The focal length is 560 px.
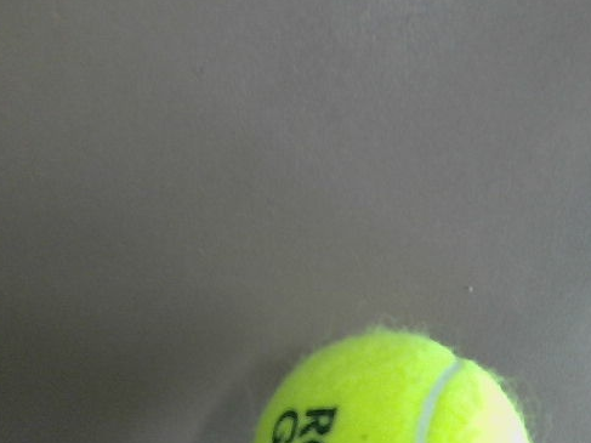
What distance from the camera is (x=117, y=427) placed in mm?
178

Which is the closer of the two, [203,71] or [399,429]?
[399,429]

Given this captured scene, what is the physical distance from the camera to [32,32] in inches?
6.56

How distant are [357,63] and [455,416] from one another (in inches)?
4.24

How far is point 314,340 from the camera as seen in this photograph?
0.18 m

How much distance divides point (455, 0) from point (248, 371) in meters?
0.14

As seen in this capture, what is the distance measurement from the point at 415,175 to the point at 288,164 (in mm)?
42

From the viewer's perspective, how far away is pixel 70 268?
17.3cm

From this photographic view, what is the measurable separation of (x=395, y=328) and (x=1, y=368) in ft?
0.40

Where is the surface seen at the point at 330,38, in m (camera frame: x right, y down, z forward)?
(0.011, -0.057, 0.174)

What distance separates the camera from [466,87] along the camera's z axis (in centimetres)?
18.0

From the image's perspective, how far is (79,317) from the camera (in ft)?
0.57

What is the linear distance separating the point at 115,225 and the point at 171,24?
62 mm

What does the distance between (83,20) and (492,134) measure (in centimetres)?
13.1

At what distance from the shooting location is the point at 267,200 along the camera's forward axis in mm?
177

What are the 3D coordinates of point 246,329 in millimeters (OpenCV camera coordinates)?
(-15, 34, 179)

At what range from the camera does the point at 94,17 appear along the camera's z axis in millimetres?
168

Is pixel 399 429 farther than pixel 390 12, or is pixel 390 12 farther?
pixel 390 12

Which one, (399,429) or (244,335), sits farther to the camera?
(244,335)

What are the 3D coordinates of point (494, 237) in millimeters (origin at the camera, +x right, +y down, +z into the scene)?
(67, 5, 185)

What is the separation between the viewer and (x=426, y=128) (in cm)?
18.0
